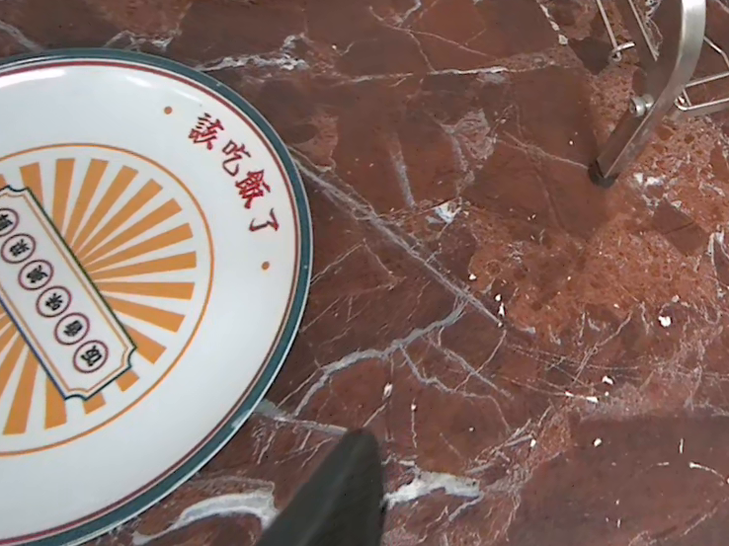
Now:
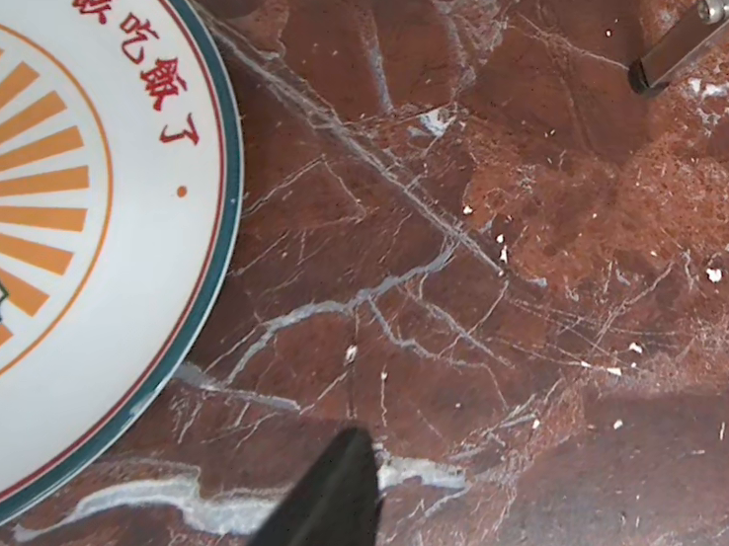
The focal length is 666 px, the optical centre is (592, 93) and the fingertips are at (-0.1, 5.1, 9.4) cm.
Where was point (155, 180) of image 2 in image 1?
[245, 258]
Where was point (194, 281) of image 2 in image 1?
[274, 333]
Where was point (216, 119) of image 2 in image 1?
[292, 211]
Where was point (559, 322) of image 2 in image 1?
[546, 361]
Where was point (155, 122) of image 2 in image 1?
[245, 217]
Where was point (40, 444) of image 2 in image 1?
[154, 461]
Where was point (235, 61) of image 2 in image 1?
[301, 172]
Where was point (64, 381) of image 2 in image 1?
[174, 412]
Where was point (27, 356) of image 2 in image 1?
[148, 394]
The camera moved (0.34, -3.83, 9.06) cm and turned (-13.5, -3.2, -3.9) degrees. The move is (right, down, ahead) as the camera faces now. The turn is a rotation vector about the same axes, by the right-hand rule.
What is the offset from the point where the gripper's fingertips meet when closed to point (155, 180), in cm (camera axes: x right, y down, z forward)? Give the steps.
Same point in image 1: (245, 258)
Lens distortion: small
Without the rotation = (245, 258) rotated by (13.5, 3.2, 3.9) degrees = (294, 74)
Disparity in x = 294 - 155 = 139 px
Pixels from centre = 294 - 592 = -298 px
Depth = (focal length · move right - pixels from centre · move ahead) / disparity = (666 · 0.34 - (-298) · 9.06) / 139 = (226.44 - (-2699.88)) / 139 = 2926.32 / 139 = 21.1 cm
Right of the camera ≈ -13.9 cm
Down from the camera ≈ 2.6 cm
Offset = (right, down, depth) - fingertips = (-13.9, 2.6, 21.1) - (-0.1, 5.1, 9.4) = (-13.8, -2.5, 11.7) cm
Between the fingers? no
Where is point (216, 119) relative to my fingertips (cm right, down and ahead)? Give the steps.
Same point in image 1: (292, 211)
Lens distortion: small
Without the rotation = (292, 211) rotated by (13.5, 3.2, 3.9) degrees = (337, 33)
Disparity in x = 337 - 216 = 121 px
Pixels from centre = 337 - 592 = -255 px
Depth = (focal length · move right - pixels from centre · move ahead) / disparity = (666 · 0.34 - (-255) · 9.06) / 121 = (226.44 - (-2310.3)) / 121 = 2536.74 / 121 = 21.0 cm
Right of the camera = (x - centre x) · depth / focal length = (216 - 592) · 21.0 / 666 = -11.9 cm
Down from the camera = (y - centre y) · depth / focal length = (119 - 93) · 21.0 / 666 = 0.8 cm
Offset = (right, down, depth) - fingertips = (-11.9, 0.8, 21.0) - (-0.1, 5.1, 9.4) = (-11.8, -4.3, 11.6) cm
Between the fingers? no
